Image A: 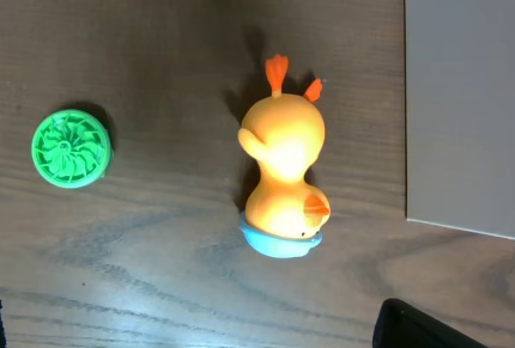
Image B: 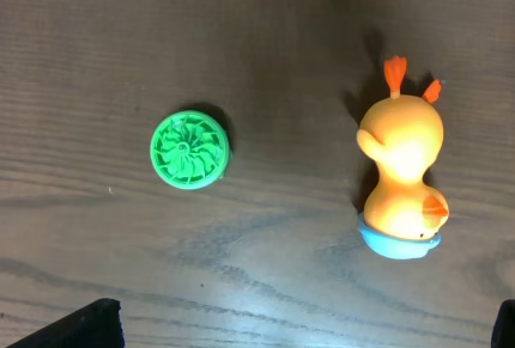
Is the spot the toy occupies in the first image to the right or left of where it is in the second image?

left

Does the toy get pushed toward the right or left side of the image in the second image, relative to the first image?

right

